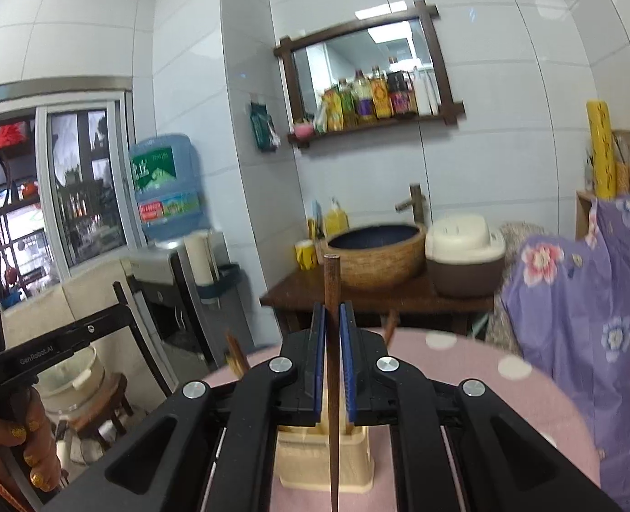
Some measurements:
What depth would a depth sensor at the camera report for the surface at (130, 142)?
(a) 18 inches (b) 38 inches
b
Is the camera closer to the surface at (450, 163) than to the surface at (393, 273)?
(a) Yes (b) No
b
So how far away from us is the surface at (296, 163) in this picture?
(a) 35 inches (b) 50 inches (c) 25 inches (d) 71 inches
b
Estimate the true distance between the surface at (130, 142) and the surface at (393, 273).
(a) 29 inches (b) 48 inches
b
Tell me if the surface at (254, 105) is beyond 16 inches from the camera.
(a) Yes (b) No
a
